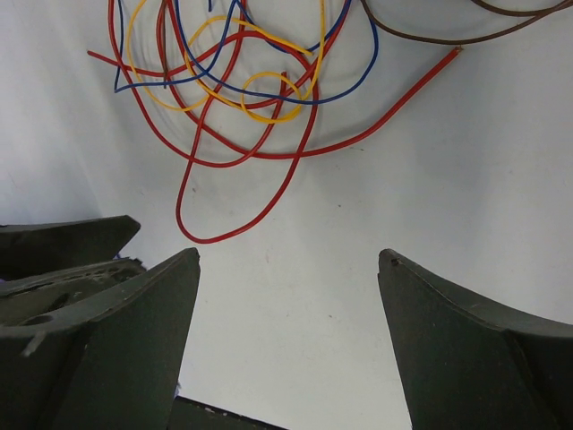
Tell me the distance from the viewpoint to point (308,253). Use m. 0.246 m
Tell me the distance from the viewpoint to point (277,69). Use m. 0.208 m
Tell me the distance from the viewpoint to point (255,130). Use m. 0.232 m
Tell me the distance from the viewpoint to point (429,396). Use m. 0.095 m
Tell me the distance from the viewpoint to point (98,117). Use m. 0.314 m
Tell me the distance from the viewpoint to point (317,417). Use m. 0.308 m
